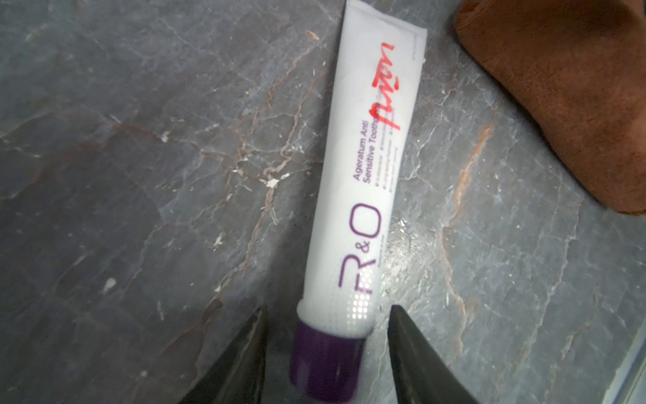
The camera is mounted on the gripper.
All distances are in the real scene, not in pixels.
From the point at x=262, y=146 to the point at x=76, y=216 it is 75 millimetres.
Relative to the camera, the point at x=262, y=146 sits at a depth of 106 millimetres.
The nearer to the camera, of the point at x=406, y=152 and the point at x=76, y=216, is the point at x=76, y=216.
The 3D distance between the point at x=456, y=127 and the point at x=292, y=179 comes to 102 millimetres.
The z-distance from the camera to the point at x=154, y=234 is 92 millimetres.
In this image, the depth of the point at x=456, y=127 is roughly 133 millimetres.
